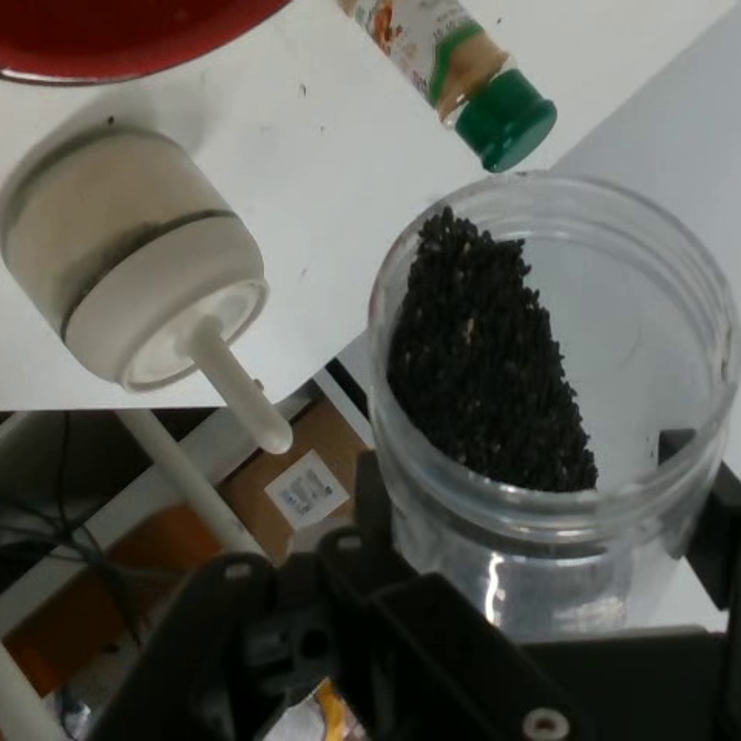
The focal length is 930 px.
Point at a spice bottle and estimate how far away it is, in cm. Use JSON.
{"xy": [465, 76], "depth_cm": 35.6}
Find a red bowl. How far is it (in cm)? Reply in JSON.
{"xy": [25, 39], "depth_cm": 20.5}
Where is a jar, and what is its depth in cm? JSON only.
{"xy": [554, 564], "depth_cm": 15.8}
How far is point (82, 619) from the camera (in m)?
1.329
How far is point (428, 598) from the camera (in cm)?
11.5
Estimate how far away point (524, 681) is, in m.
0.097
